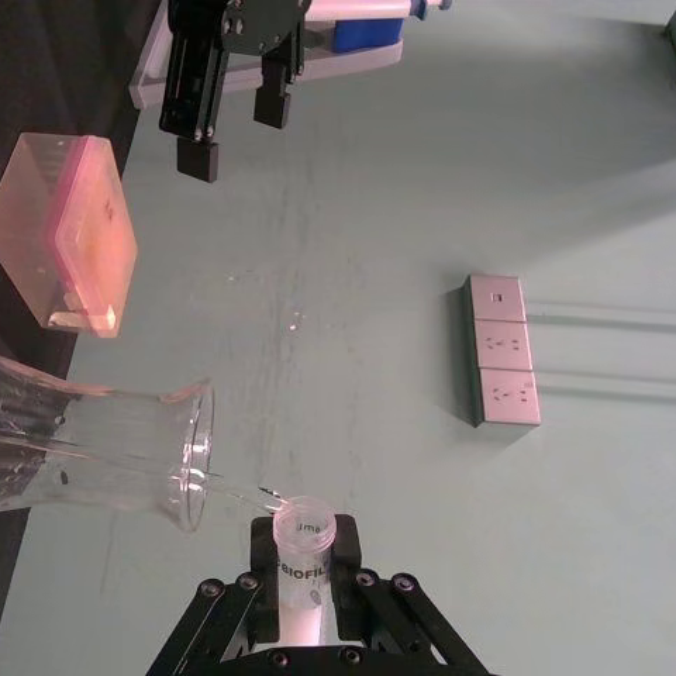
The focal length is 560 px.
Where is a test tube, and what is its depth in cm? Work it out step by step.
Position in the image: (303, 521)
Edge pixels: (278, 571), (328, 571)
Size in the image = 328 − 278 = 50 px
Real size ≈ 1.3 cm
Depth = focal length × real size / size in the image = 560 × 1.3 / 50 = 14.6 cm
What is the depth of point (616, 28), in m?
1.259
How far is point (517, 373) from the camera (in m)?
0.833
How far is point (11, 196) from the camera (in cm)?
31.6
